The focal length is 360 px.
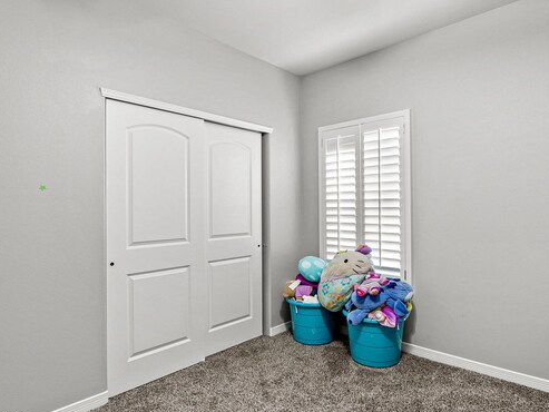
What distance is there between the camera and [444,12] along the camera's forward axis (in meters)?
2.56

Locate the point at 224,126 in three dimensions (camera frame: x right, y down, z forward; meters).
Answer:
(-0.44, -0.71, 3.26)

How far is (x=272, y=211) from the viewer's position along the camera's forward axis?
11.8 feet

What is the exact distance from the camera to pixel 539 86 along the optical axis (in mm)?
2294

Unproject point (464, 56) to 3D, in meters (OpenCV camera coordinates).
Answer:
(1.46, -1.15, 2.64)

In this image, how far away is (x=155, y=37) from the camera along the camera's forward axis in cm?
273

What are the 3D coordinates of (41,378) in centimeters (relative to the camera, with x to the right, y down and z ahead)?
(-133, 99, 222)

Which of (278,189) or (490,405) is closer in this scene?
(490,405)

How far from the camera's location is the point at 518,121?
94.0 inches

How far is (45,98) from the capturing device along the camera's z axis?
7.38 ft

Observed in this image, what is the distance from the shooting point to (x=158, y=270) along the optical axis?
2778mm

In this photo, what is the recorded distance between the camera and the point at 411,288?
113 inches

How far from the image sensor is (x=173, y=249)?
2854mm

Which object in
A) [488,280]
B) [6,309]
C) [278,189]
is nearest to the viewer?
[6,309]

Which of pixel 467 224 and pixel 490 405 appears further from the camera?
pixel 467 224

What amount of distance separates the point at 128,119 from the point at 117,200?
1.88 ft

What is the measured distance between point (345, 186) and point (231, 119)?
1.23 metres

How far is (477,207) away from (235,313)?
7.34ft

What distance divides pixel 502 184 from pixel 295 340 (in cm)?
222

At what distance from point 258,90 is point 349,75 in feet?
2.89

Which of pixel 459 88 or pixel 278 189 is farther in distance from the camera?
pixel 278 189

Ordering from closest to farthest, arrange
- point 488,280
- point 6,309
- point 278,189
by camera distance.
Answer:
point 6,309
point 488,280
point 278,189

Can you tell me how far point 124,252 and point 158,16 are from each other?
1744mm
